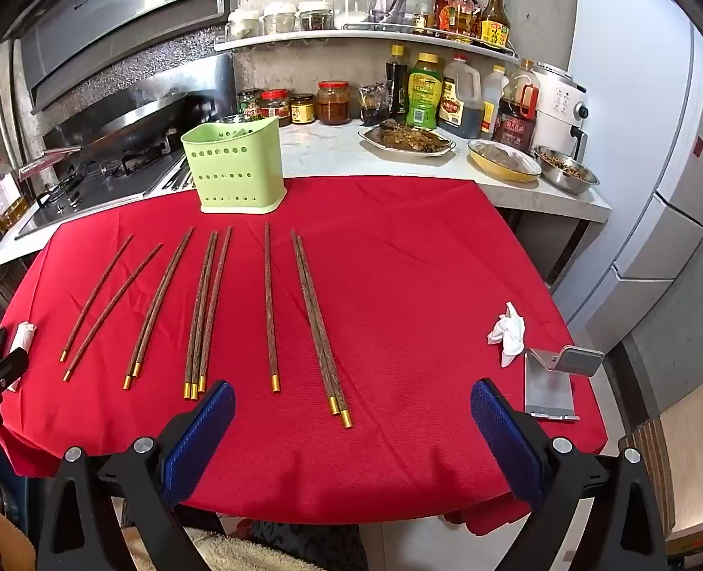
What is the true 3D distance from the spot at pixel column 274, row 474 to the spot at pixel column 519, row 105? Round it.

88 centimeters

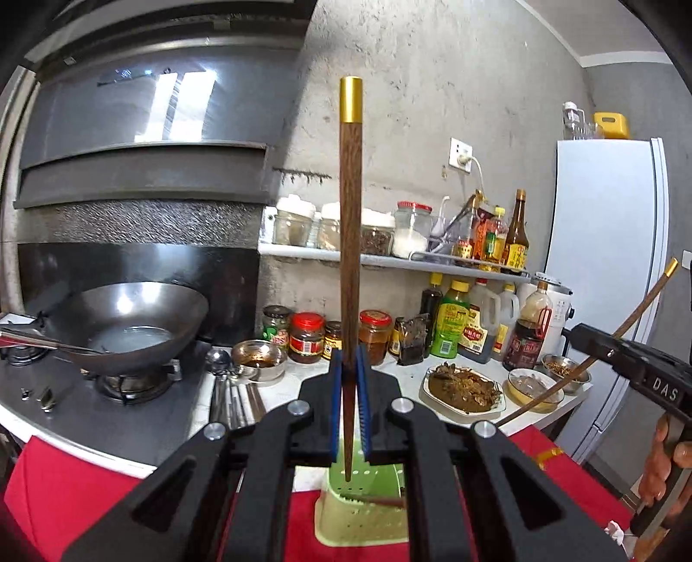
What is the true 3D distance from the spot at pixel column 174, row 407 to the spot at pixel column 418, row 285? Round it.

68 centimeters

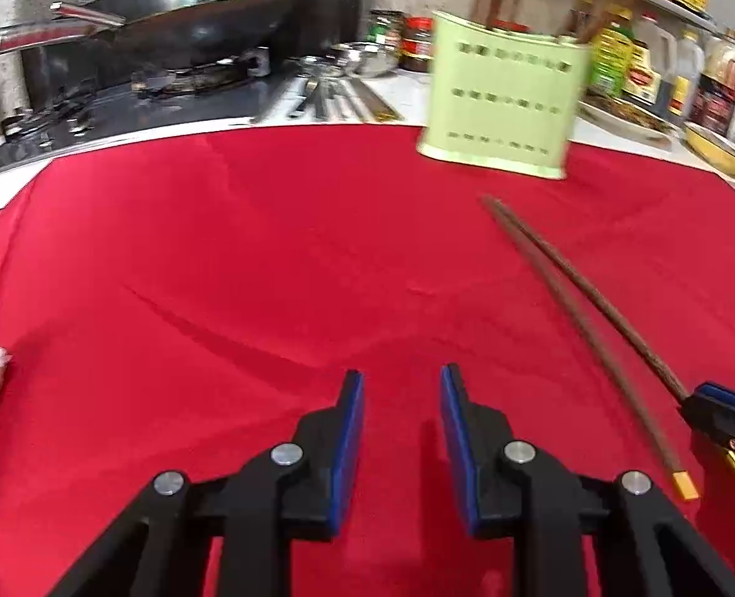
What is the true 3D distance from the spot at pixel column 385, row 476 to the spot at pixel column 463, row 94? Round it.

30 centimeters

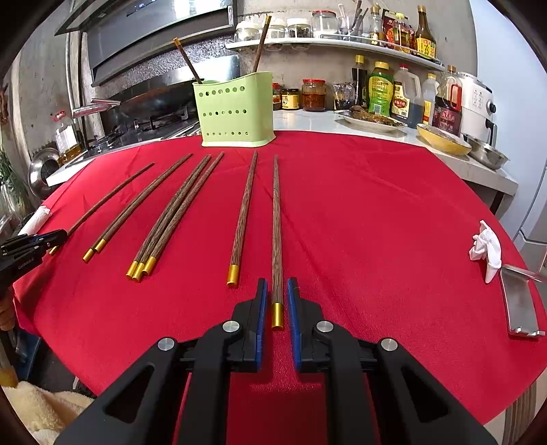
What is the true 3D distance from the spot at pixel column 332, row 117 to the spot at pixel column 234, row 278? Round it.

66 centimeters

